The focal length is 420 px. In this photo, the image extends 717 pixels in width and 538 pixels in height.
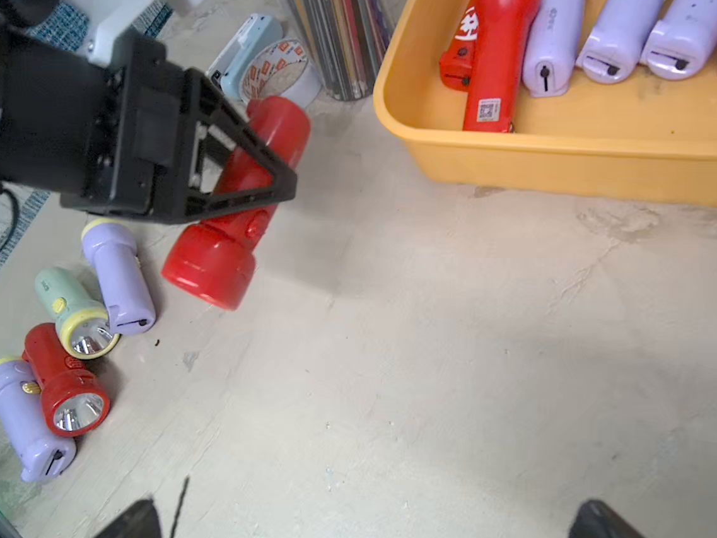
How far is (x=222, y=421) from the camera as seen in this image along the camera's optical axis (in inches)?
12.85

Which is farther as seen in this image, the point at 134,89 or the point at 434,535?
the point at 434,535

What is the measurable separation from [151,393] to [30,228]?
36.0cm

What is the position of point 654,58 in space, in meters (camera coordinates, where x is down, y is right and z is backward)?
(-0.135, 0.205, -0.297)

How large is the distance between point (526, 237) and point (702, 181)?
10.0cm

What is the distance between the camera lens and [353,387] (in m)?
0.297

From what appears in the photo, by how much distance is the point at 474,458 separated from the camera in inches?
9.76

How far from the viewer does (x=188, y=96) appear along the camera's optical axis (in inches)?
8.11

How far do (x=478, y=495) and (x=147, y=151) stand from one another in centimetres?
23.9

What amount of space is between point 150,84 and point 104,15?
0.129ft

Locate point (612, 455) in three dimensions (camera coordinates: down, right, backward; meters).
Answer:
(0.094, 0.137, -0.222)

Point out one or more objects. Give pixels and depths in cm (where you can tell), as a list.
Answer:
- red flashlight (221, 243): 23.7 cm
- tape roll (284, 70)
- yellow storage box (688, 169): 22.7 cm

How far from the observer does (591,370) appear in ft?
0.803

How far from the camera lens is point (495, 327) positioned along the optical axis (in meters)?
0.278

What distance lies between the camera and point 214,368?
0.352m

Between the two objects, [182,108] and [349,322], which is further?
[349,322]

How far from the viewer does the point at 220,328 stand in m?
0.370

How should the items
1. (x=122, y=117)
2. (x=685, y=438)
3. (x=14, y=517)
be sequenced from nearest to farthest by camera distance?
1. (x=122, y=117)
2. (x=685, y=438)
3. (x=14, y=517)
